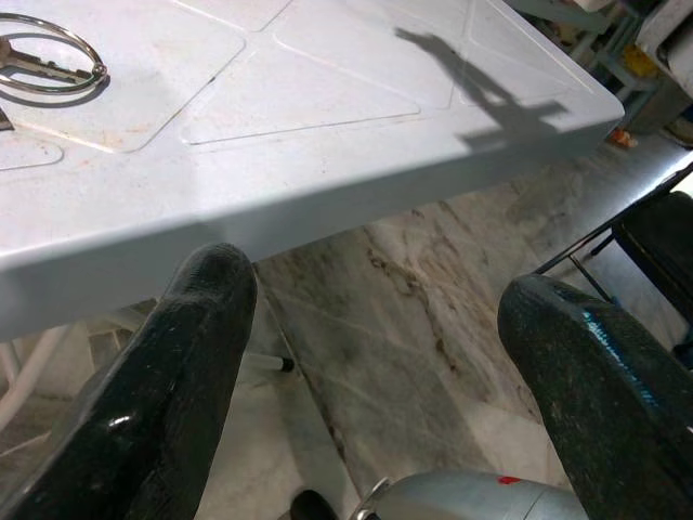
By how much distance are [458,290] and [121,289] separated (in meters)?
1.132

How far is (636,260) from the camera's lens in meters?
1.086

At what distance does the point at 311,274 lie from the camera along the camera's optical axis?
3.460 feet

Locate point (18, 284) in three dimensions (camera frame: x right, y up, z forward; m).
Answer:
(-0.096, -0.006, 0.124)

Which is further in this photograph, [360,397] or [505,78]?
[360,397]

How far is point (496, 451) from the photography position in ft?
3.207

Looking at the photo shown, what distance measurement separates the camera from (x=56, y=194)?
136 mm

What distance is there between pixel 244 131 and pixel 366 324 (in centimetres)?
87.7

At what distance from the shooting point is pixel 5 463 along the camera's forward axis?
0.648 metres

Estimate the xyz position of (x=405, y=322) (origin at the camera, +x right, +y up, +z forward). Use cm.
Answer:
(12.4, -14.6, 108.4)

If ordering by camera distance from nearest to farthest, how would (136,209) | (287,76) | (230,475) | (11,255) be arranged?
(11,255) → (136,209) → (287,76) → (230,475)

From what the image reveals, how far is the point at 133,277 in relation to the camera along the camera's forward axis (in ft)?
0.487

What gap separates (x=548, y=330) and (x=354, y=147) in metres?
0.141

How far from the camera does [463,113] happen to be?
259 millimetres

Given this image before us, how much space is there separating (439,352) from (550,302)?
102.4 centimetres

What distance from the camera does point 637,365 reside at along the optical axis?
6.4cm

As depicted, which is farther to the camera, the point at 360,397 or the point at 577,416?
the point at 360,397

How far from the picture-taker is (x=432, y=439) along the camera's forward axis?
0.935 meters

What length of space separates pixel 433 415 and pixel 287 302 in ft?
1.334

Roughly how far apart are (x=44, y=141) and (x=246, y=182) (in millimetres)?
67

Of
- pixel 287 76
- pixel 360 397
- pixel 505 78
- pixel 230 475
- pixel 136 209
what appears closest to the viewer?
pixel 136 209

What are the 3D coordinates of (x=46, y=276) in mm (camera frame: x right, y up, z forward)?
(-91, -4, 128)
